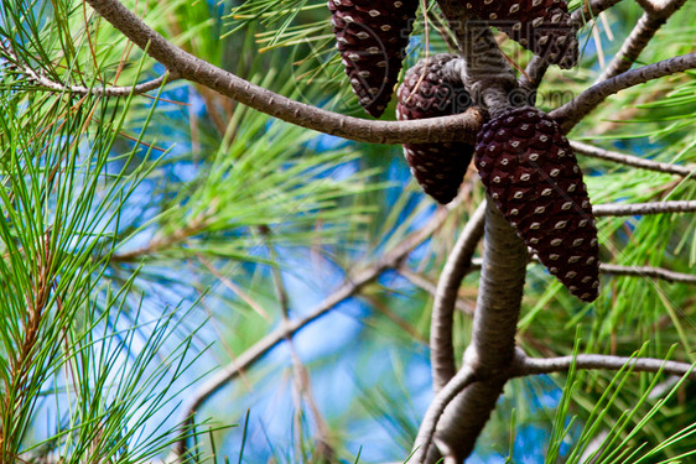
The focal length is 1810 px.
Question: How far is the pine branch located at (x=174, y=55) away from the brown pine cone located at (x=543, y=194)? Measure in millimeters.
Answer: 177 millimeters

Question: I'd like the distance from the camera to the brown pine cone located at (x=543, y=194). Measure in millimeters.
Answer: 802 millimeters

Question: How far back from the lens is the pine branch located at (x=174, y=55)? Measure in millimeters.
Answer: 745 millimeters

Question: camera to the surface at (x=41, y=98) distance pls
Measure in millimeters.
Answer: 970 millimeters

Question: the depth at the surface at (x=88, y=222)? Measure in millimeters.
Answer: 837 millimeters

